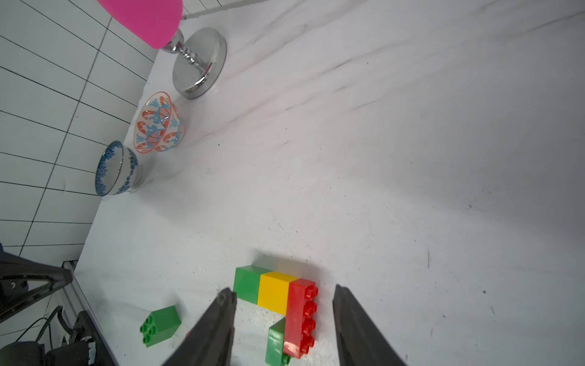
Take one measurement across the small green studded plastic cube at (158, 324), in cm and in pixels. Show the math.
Physical span ≈ 4.5 cm
Edge pixels: (153, 311), (165, 339)
Span in the image = sqrt((165 - 153)^2 + (339 - 311)^2) = 30 px
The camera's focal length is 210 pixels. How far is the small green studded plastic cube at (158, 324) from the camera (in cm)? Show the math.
Distance from the camera = focal length * physical span / span in the image = 210 * 4.5 / 30 = 31.5 cm
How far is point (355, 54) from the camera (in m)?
0.287
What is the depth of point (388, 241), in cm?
21.8
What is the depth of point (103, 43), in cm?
53.4
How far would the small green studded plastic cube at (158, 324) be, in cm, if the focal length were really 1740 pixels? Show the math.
Distance from the camera = focal length * physical span / span in the image = 1740 * 4.5 / 30 = 261.0 cm
